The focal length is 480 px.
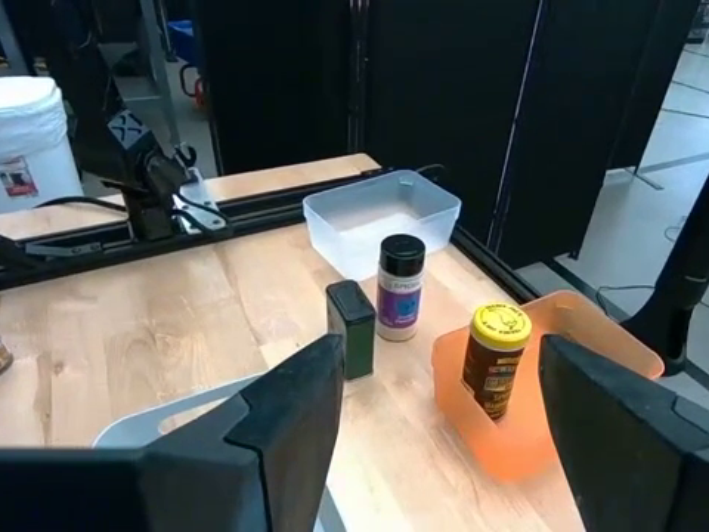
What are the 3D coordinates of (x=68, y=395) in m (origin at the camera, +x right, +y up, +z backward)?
(-0.262, -0.119, -0.460)

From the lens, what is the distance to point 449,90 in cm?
140.2

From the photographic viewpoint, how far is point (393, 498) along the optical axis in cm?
37.9

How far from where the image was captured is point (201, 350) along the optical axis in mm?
504

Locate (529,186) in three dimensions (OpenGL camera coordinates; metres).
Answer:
(0.658, 0.297, -1.743)

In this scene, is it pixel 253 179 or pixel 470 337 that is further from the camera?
pixel 253 179

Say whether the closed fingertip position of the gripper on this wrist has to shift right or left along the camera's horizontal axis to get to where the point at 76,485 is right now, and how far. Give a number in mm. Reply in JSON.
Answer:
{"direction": "left", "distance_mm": 41}

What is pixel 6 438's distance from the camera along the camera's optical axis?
1.389ft

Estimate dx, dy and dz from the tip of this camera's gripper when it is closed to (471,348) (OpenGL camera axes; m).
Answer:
(0.080, -0.050, -0.288)

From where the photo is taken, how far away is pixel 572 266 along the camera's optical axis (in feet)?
6.686

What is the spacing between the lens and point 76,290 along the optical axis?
1.895ft

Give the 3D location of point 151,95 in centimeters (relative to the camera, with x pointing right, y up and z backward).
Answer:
(-111.7, 94.6, -274.0)

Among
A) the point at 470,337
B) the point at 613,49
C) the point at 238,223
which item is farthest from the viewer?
the point at 613,49

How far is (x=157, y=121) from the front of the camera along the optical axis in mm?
2758

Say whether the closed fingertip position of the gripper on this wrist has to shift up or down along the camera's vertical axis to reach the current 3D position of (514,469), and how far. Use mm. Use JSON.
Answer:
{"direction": "down", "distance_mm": 146}

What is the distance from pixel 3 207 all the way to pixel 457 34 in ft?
5.783

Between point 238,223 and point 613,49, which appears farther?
point 613,49

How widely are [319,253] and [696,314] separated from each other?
1.846m

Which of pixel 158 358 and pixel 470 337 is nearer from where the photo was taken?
pixel 470 337

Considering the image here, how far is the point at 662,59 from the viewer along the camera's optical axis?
2.375m

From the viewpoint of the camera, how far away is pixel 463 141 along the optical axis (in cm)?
151.7

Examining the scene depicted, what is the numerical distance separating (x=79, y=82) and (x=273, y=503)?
54.5 cm

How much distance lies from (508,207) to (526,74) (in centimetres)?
48.4

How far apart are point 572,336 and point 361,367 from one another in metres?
0.228

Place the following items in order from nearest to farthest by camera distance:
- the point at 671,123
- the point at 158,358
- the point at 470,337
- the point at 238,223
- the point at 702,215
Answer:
the point at 470,337
the point at 158,358
the point at 238,223
the point at 702,215
the point at 671,123

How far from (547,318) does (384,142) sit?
103.3cm

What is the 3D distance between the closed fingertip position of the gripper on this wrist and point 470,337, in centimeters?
30.2
